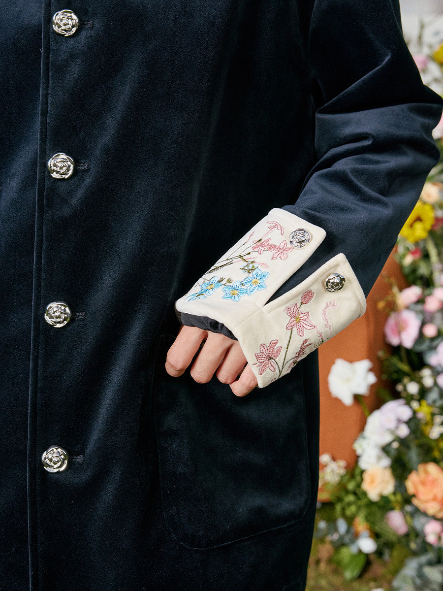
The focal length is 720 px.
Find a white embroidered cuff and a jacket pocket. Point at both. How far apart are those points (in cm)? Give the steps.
White embroidered cuff: pixel (289, 310), depth ≈ 59.4 cm
Jacket pocket: pixel (228, 457), depth ≈ 66.8 cm
Gap in the image plane ≈ 14.6 cm
Depth gap = 66.8 - 59.4 = 7.4 cm
Straight-line distance = sqrt(gap in the image plane^2 + depth gap^2) = sqrt(14.6^2 + 7.4^2) = 16.4 cm
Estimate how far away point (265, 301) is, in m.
0.58
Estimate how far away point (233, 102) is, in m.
0.68
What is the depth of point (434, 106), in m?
0.69
